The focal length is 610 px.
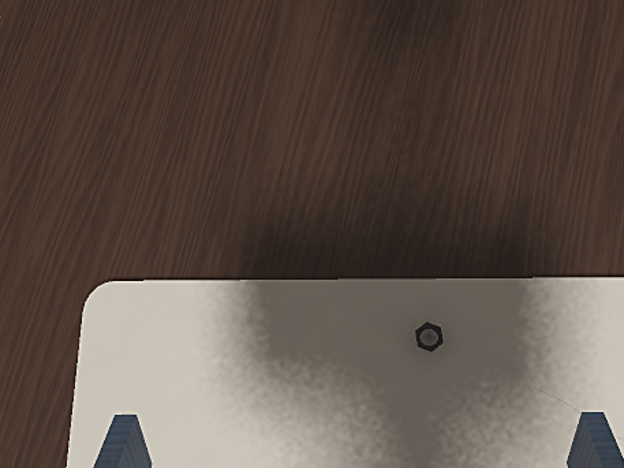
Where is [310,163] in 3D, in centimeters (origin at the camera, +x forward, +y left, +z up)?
(25.9, 0.0, 2.9)

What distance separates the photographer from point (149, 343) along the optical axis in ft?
0.815

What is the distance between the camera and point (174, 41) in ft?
0.936

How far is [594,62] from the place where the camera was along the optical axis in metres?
0.248

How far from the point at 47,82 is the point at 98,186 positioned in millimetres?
59

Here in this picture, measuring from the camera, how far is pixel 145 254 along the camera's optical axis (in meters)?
0.261

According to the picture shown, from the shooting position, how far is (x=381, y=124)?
257mm

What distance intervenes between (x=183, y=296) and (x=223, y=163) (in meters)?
0.059

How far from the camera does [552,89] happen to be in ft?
0.814

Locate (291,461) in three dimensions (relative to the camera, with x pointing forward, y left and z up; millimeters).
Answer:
(227, 8, -85)

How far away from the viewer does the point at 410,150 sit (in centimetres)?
25.2

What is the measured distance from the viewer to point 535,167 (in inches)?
9.50

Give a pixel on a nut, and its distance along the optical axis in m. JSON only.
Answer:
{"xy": [429, 326], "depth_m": 0.225}
